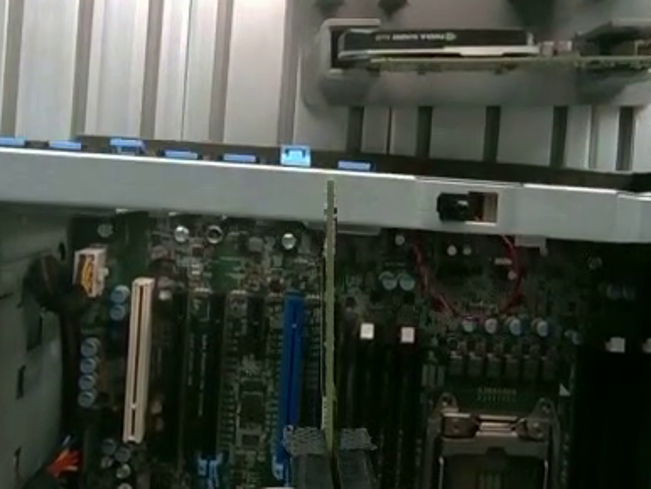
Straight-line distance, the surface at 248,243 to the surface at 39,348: 4.6 inches.
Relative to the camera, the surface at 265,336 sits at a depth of 14.5 inches.
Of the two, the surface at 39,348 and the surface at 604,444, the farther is the surface at 604,444.
